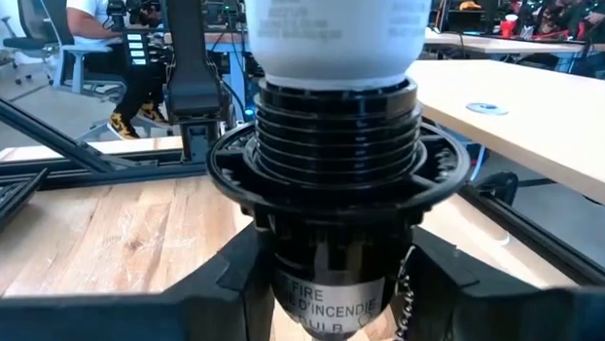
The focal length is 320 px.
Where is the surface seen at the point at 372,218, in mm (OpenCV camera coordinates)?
(14, 10, 63)

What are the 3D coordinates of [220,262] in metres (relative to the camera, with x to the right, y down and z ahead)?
(-0.018, 0.020, 0.068)

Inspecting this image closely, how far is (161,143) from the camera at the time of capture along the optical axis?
1.727 feet

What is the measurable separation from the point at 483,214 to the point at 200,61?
1.358ft

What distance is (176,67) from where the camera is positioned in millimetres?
392

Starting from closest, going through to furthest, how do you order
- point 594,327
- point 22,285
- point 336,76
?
point 594,327, point 336,76, point 22,285

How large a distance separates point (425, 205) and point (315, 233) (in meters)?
0.024

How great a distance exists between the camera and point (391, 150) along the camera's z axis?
0.067 m

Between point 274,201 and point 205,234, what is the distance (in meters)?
0.307

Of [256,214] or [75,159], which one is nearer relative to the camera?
[256,214]

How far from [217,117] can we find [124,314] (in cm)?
43.6

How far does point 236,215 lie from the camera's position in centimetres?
38.2

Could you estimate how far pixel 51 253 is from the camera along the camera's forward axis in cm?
31.1

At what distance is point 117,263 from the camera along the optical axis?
305mm

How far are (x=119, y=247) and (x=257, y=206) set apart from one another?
32.4 cm

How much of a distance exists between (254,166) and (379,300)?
0.047 m

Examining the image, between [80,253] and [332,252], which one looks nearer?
[332,252]

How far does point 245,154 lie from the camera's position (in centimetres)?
7.9

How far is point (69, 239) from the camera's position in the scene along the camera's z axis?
13.08 inches

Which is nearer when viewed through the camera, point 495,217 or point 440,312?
point 440,312

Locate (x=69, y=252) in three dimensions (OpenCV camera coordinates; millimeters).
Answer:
(-237, 84, 314)

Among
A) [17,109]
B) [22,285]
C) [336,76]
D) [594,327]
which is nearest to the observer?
[594,327]

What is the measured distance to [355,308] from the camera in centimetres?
7.8
